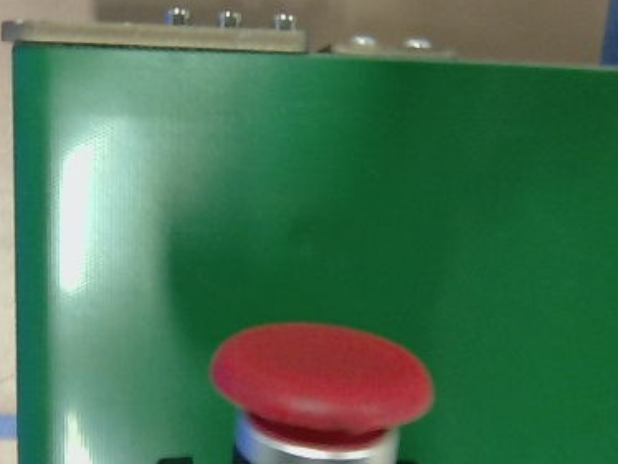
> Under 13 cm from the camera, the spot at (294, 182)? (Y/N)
N
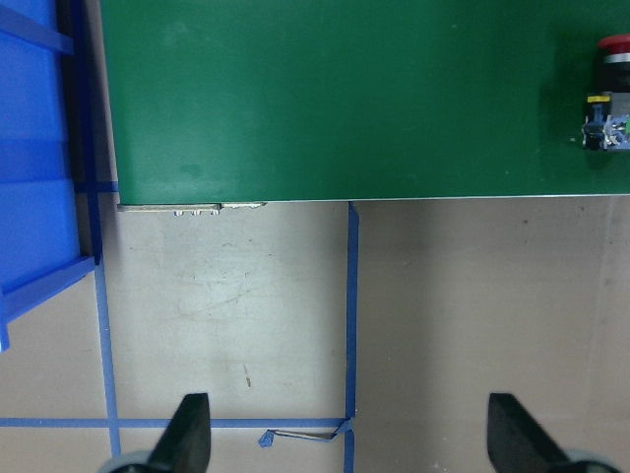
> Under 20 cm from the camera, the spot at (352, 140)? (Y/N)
N
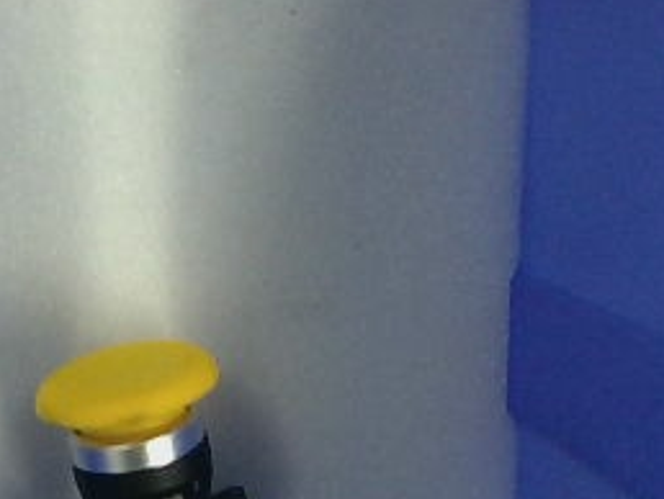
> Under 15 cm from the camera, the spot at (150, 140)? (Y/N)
N
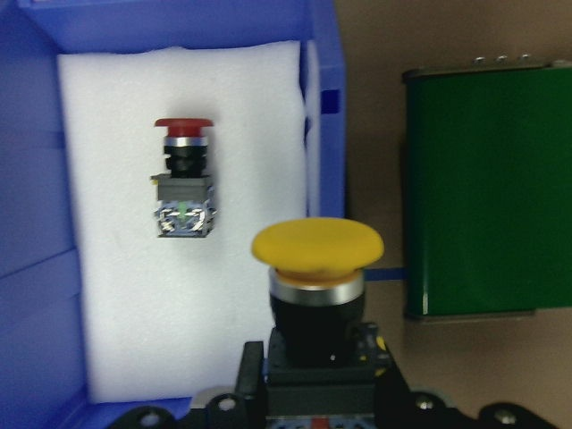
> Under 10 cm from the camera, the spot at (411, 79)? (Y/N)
N
